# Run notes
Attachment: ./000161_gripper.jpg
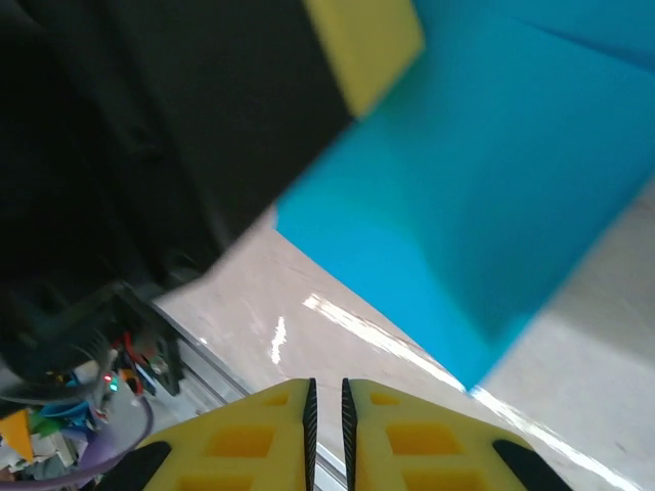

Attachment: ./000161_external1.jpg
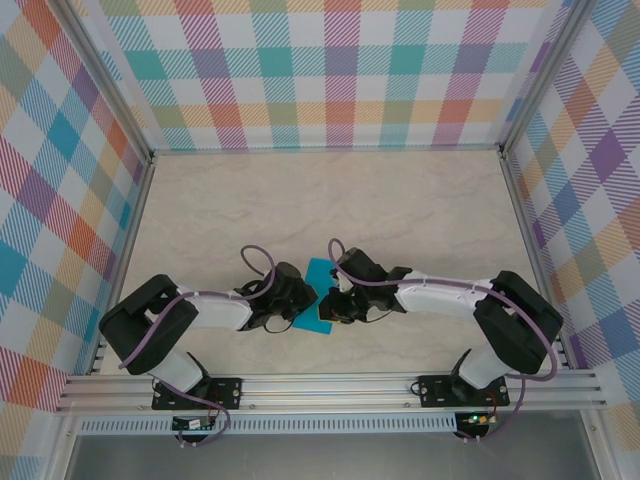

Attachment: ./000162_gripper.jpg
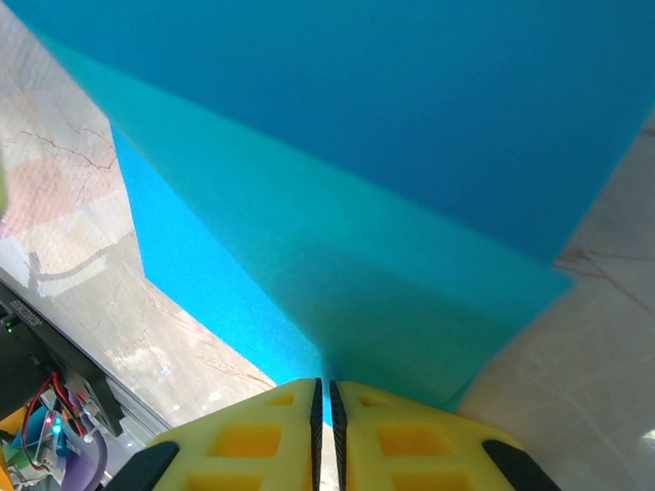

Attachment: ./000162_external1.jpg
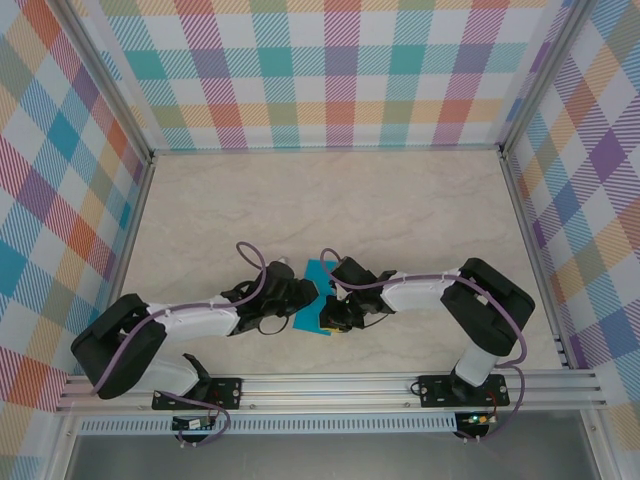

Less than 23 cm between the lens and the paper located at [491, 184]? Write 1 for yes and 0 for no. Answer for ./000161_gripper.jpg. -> 1
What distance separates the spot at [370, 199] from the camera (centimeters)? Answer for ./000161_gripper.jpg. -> 12.9 cm.
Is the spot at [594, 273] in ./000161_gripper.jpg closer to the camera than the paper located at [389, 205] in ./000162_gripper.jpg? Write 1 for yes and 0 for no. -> 0
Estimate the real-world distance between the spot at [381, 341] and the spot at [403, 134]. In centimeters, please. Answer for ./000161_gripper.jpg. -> 7.6 cm.
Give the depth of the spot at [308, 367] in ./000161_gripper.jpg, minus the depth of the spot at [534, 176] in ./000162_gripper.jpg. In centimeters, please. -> 14.5 cm.
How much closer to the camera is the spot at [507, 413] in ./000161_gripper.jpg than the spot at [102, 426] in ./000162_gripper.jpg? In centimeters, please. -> 18.7 cm.
